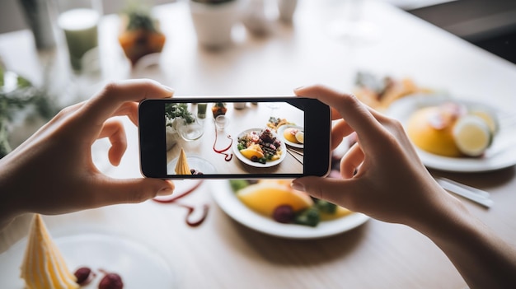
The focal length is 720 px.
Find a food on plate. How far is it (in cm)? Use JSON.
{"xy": [284, 202], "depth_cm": 108.7}
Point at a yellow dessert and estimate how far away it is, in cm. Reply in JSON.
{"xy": [452, 130], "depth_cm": 120.5}
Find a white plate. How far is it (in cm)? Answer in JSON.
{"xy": [276, 226], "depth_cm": 105.5}
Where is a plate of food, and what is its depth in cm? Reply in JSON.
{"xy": [282, 209], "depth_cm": 107.4}
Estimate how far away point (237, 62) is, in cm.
150.7
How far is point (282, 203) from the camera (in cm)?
108.6
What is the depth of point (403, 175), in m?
0.917
